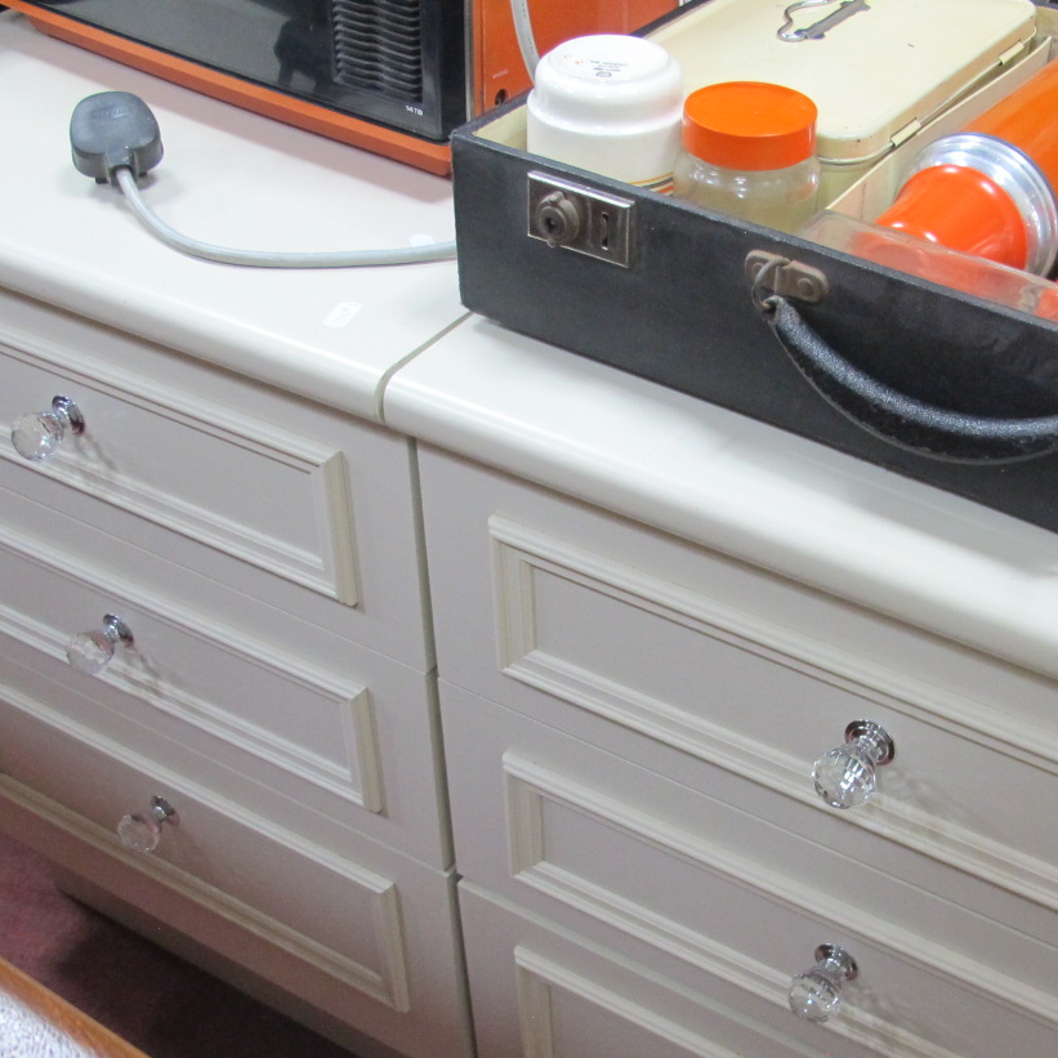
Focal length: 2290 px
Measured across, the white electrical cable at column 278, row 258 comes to 0.6 cm.
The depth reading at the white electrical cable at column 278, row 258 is 104.0 cm.
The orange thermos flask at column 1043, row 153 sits 98.8 cm from the camera.
